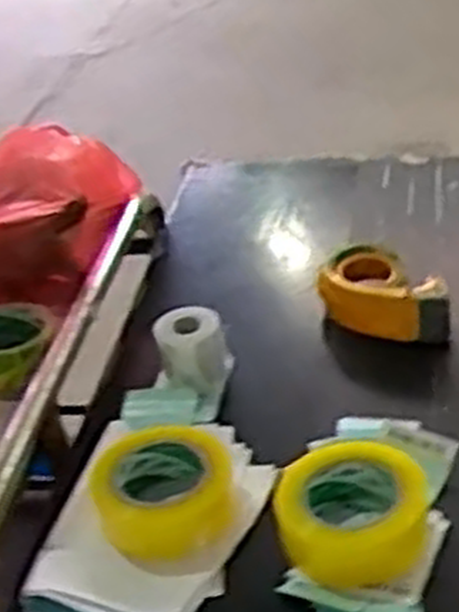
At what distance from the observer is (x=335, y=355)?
3.683 ft

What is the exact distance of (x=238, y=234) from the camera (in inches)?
50.47

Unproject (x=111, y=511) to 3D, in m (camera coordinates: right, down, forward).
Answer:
(-0.098, 0.171, 0.849)

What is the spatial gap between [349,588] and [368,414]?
255mm

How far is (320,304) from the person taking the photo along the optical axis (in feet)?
3.77

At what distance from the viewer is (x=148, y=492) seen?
3.028ft

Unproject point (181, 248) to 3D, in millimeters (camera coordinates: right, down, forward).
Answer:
(-54, -65, 1216)

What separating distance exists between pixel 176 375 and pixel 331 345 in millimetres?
192

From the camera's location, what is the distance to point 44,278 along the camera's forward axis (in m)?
1.16

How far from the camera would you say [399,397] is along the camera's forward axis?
41.24 inches

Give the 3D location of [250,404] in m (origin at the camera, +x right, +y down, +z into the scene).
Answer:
(0.022, 0.107, 1.112)

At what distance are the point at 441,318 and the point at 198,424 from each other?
0.28 meters

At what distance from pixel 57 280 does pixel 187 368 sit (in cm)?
21.2

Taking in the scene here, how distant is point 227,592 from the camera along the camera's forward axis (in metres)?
0.84

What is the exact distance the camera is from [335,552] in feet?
2.69

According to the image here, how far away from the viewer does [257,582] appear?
84.2 centimetres

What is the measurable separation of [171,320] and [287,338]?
160mm

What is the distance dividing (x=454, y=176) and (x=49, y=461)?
0.73 metres
